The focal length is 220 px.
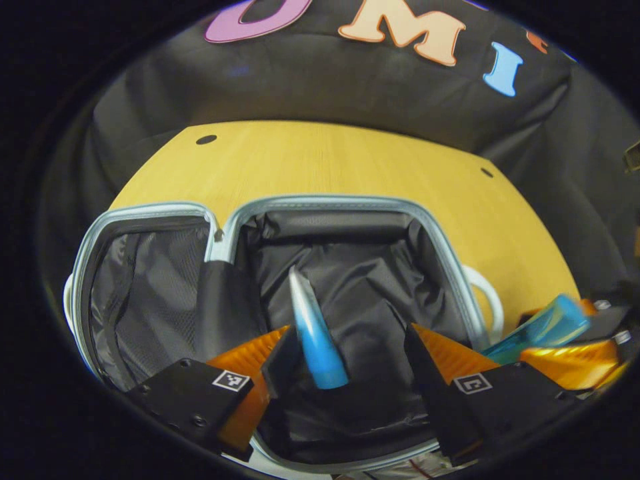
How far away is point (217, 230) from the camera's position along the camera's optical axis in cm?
18.8

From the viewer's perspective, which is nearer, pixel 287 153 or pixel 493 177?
pixel 287 153

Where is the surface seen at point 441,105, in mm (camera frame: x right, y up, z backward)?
(333, 462, -431)

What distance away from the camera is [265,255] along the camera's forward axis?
0.783 ft

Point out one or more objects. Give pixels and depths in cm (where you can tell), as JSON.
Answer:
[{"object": "blue tube", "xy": [315, 333], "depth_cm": 15.8}, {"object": "bottle", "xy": [546, 327]}, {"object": "suitcase", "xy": [355, 203], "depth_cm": 22.1}]

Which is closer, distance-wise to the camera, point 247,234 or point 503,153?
point 247,234

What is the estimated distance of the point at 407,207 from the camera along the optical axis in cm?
22.6

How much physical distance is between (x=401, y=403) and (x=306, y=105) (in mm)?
683

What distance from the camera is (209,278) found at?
0.157 meters

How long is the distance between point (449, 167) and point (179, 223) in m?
0.607

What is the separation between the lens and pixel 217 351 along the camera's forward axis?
0.123m

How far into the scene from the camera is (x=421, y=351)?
0.092m

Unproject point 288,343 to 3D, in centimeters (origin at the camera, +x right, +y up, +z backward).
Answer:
(-2.3, -7.5, -12.3)

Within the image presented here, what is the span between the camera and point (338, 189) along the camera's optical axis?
1.144 ft

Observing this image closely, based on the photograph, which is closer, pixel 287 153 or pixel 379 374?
pixel 379 374

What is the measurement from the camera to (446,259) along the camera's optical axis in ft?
0.628

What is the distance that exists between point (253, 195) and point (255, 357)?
0.902 ft

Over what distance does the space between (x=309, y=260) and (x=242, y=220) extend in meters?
0.090
